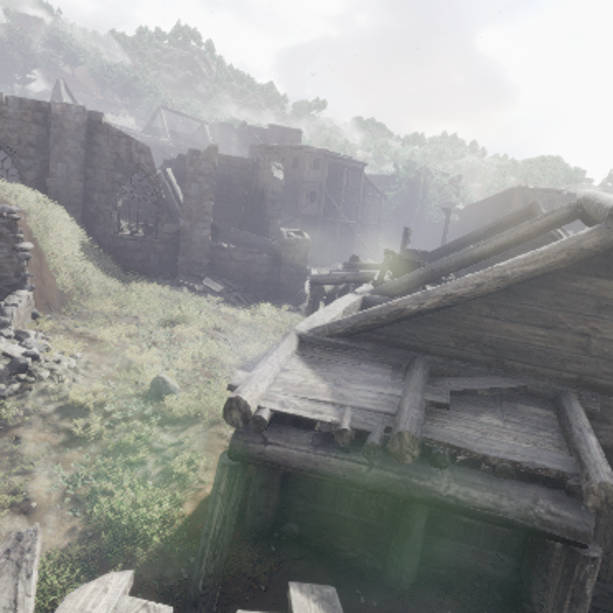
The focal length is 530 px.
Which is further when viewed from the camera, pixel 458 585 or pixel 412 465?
pixel 458 585

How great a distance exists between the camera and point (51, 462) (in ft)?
34.2

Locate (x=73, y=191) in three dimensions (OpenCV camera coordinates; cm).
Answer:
(-968, -479, 2259)

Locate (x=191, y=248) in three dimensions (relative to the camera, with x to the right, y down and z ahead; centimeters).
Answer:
(-513, -265, 2421)

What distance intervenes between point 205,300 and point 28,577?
1699 cm

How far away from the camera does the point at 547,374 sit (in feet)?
26.3

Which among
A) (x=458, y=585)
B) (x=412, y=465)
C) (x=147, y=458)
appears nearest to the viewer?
(x=412, y=465)

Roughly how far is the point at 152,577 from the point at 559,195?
5261cm

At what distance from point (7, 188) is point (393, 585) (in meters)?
14.8

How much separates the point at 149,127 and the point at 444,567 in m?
57.5

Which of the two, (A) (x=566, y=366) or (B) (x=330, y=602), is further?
(A) (x=566, y=366)

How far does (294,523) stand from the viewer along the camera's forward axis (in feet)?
30.5

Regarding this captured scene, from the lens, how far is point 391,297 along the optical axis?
516 inches

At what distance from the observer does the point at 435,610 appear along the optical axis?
27.1 feet

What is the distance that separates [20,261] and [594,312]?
1435 cm

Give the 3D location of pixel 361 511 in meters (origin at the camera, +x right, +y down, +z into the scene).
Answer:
(0.96, 3.48, 8.89)

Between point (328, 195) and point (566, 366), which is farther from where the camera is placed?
point (328, 195)

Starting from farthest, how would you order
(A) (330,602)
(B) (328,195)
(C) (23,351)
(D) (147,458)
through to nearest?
(B) (328,195) > (C) (23,351) > (D) (147,458) > (A) (330,602)

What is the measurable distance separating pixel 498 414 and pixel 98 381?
9.28m

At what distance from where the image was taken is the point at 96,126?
22.5 meters

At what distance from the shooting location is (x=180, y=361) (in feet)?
49.2

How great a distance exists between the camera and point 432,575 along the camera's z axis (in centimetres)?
867

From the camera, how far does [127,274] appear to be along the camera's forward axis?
23.1 metres
